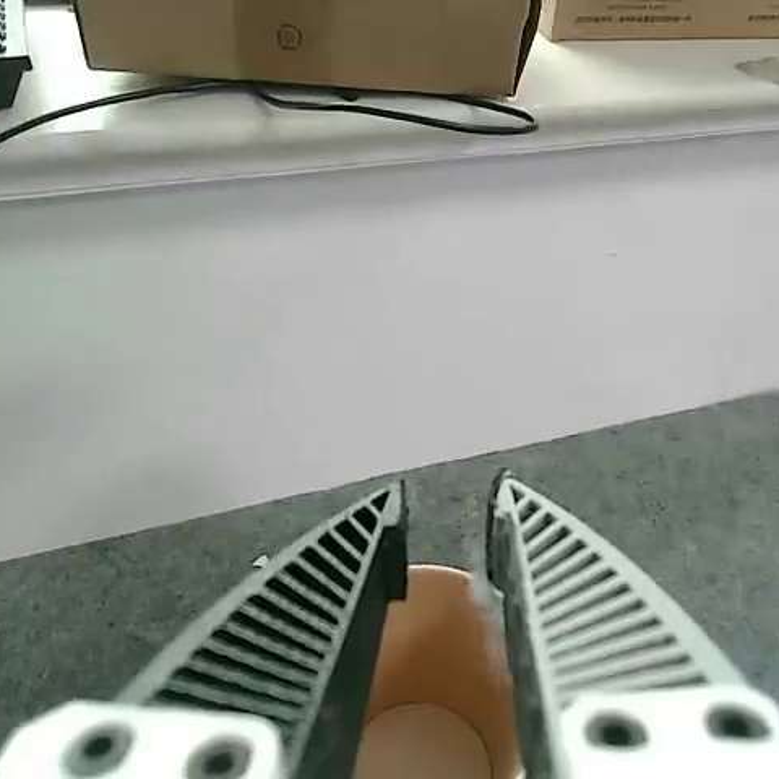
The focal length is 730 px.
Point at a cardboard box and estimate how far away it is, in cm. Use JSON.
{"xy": [445, 47], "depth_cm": 32.7}
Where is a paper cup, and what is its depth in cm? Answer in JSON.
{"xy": [438, 718], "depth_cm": 27.4}
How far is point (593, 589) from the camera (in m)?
0.100
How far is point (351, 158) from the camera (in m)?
0.346
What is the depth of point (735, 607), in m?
0.449
